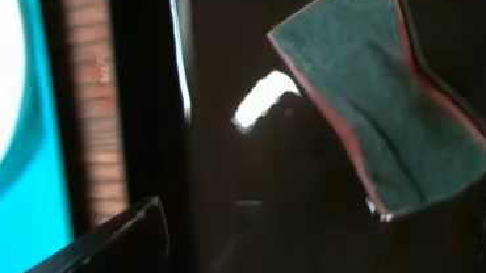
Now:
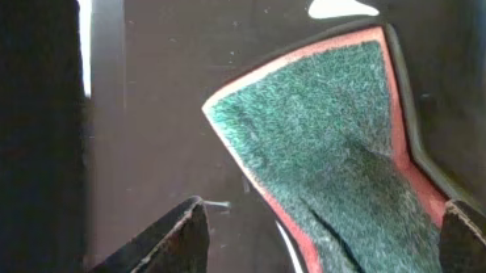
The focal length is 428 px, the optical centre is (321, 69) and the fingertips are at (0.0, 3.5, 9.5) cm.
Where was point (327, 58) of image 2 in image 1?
out of view
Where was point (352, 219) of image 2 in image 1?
[377, 99]
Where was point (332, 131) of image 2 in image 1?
[359, 37]
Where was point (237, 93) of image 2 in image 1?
[292, 19]
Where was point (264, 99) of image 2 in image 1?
[310, 20]
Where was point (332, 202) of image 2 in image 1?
[362, 90]
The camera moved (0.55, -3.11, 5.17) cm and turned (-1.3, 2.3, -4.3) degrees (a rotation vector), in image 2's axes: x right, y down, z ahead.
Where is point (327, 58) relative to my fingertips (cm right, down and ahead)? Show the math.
In image 1: out of view, so can't triangulate
Estimated depth ≈ 11.7 cm
Right of the camera = (x - centre x) × depth / focal length = (327 - 321) × 11.7 / 428 = 0.2 cm
Down from the camera = (y - centre y) × depth / focal length = (58 - 69) × 11.7 / 428 = -0.3 cm
From the fingertips = (right, down, depth) - fingertips = (0.2, -0.3, 11.7) - (0.0, 3.5, 9.5) = (0.2, -3.8, 2.2) cm
Between the fingers? no
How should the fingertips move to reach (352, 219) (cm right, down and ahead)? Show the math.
In image 1: (377, 99)
Lens distortion: small
Without the rotation = (377, 99) rotated by (1.3, -2.3, 4.3) degrees = (358, 93)
Disparity in y = 93 - 219 = -126 px
Pixels from centre = 93 - 69 = 24 px
Depth = (focal length × move down - pixels from centre × move ahead) / disparity = (428 × (-3.11) - 24 × 5.17) / (-126) = (-1331.08 - 124.08) / (-126) = -1455.16 / (-126) = 11.5 cm
Right of the camera = (x - centre x) × depth / focal length = (352 - 321) × 11.5 / 428 = 0.8 cm
Down from the camera = (y - centre y) × depth / focal length = (219 - 69) × 11.5 / 428 = 4.0 cm
From the fingertips = (right, down, depth) - fingertips = (0.8, 4.0, 11.5) - (0.0, 3.5, 9.5) = (0.8, 0.5, 2.0) cm
Between the fingers? no
